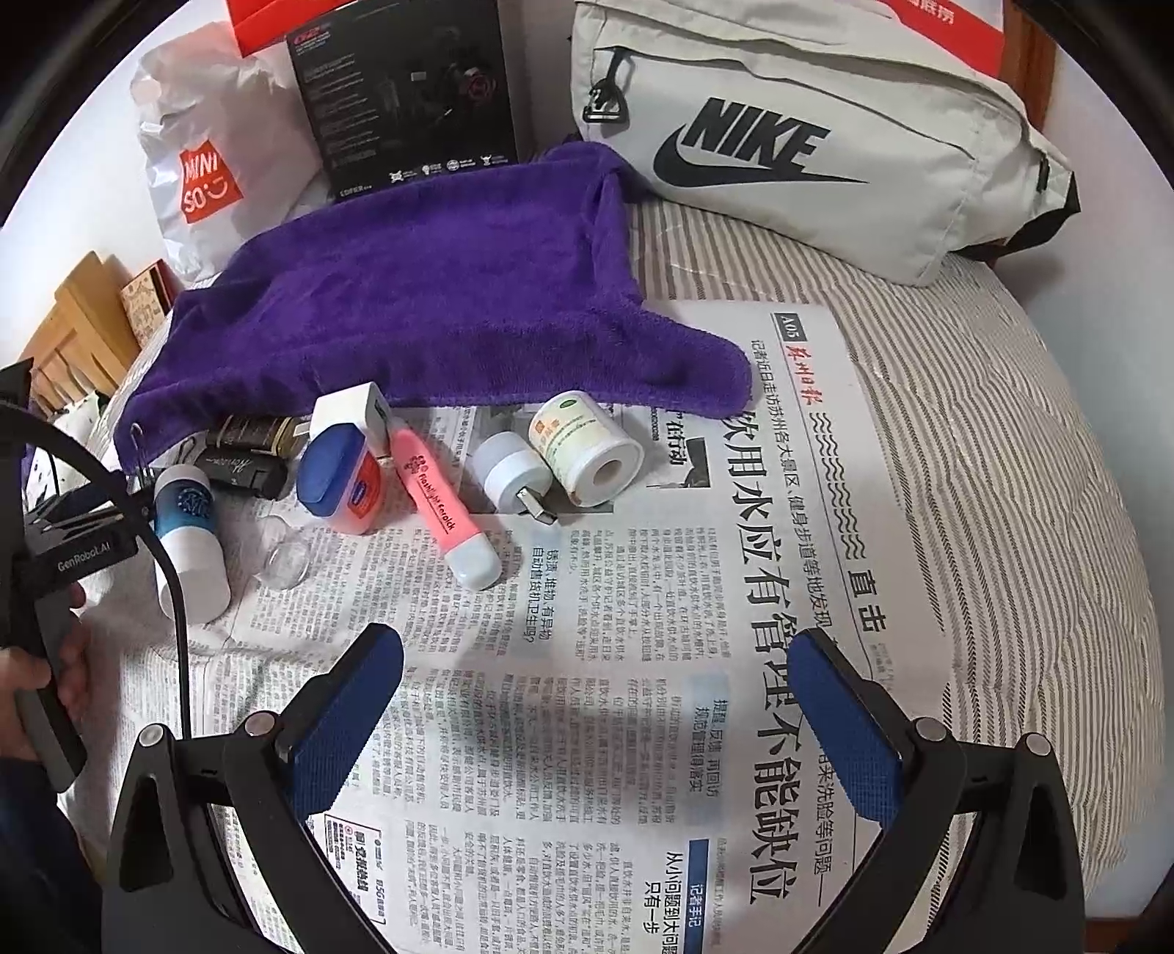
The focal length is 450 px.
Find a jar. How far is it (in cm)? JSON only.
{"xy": [342, 481], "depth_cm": 14.1}
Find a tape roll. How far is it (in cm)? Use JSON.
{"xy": [588, 448], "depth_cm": 14.3}
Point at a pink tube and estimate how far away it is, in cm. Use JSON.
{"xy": [445, 514], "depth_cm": 15.2}
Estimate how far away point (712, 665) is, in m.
0.13
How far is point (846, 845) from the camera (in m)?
0.10
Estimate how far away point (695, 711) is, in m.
0.12
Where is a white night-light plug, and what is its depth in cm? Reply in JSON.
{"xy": [514, 470], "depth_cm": 14.7}
